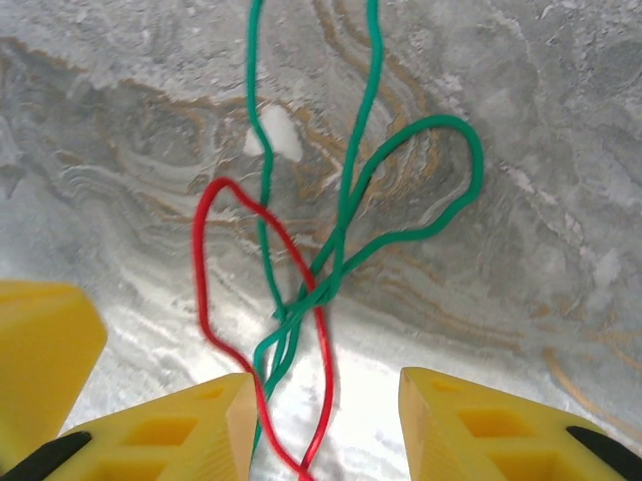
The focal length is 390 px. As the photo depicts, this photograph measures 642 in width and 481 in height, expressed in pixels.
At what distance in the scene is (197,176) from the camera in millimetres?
141

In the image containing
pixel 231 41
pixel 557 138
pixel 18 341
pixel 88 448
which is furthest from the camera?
pixel 231 41

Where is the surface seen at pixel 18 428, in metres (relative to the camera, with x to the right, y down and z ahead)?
(-0.061, 0.038, 0.078)

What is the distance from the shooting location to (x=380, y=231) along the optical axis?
0.121 metres

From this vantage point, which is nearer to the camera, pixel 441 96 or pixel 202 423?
pixel 202 423

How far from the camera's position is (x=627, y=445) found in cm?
10.5

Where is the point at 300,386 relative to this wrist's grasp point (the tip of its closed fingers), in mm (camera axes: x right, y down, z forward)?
(-9, 15, 42)

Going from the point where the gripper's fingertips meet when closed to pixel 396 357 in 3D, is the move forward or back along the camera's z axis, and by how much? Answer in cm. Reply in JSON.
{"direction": "forward", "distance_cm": 3.0}

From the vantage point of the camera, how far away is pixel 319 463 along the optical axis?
0.448 feet

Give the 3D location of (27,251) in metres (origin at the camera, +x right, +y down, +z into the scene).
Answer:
(-0.133, 0.005, 0.175)

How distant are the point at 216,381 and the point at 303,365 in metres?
0.054

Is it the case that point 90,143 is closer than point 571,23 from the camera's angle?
No

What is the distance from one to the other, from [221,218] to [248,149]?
0.026 metres

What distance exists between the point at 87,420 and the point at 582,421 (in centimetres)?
19.0

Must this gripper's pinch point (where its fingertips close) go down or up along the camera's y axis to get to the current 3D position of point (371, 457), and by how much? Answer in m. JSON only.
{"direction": "down", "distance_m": 0.037}

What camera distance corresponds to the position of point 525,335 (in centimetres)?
11.1

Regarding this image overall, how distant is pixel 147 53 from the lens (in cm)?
14.3

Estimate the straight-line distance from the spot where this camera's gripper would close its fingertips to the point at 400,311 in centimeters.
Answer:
3.9

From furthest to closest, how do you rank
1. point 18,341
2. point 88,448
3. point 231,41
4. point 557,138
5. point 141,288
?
point 141,288 → point 231,41 → point 557,138 → point 18,341 → point 88,448

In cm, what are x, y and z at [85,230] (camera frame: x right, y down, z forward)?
(-9.9, -0.4, 16.2)

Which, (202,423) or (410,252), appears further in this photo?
(410,252)

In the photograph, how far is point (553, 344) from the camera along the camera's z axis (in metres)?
0.108

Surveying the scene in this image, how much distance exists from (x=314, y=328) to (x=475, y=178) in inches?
2.72

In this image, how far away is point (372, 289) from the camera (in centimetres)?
12.4

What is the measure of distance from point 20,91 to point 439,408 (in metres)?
0.202

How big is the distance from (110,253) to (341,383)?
10.6 centimetres

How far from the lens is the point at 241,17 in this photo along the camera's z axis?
13.0 centimetres
